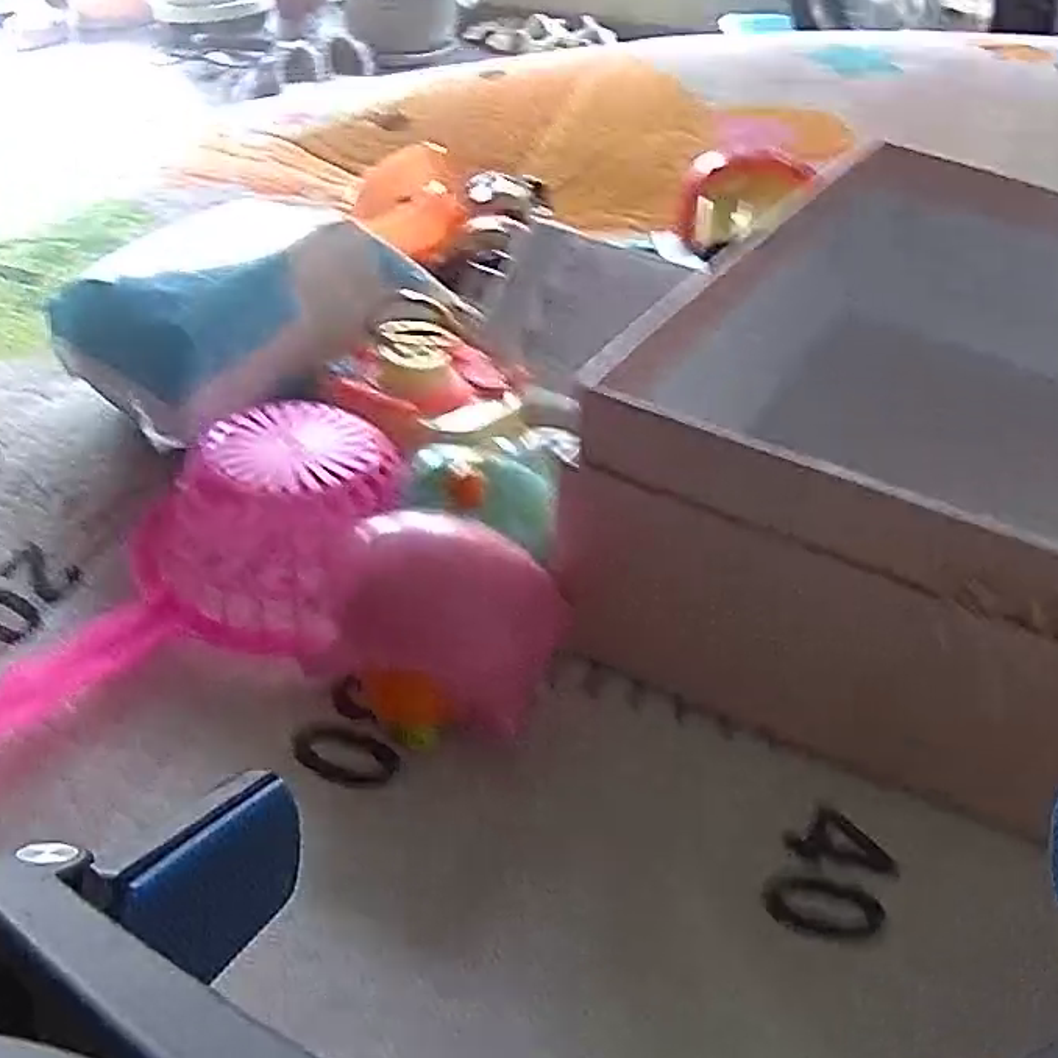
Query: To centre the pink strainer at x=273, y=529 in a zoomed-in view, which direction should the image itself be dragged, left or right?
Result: right
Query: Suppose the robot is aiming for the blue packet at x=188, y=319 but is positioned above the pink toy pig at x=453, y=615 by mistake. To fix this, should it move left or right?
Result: left
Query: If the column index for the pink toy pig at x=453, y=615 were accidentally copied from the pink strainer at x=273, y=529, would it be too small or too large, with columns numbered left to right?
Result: too small
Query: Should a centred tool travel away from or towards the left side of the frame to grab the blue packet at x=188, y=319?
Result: towards
